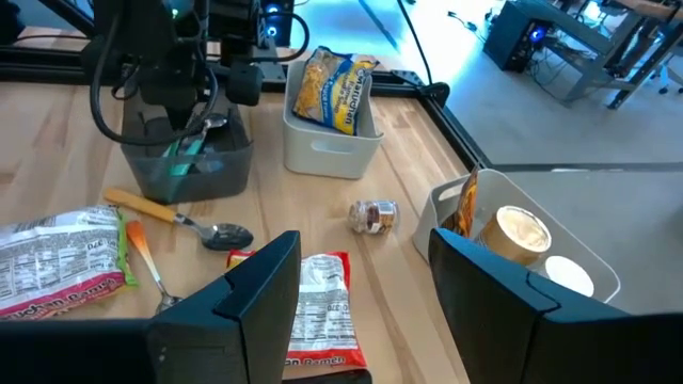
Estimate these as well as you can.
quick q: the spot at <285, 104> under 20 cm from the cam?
no
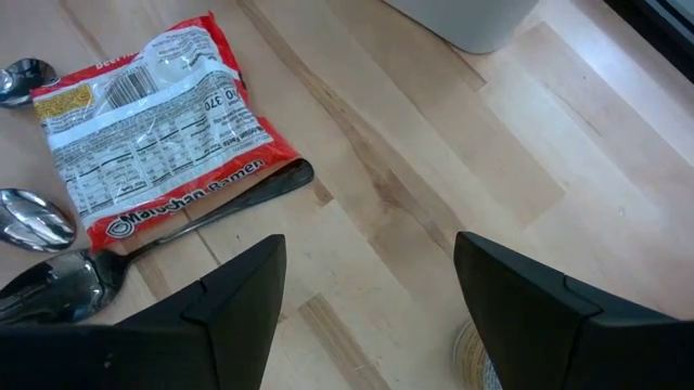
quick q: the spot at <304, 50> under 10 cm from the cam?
no
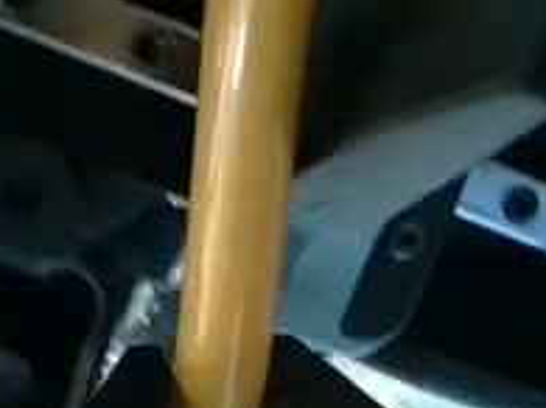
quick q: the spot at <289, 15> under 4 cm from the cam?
no
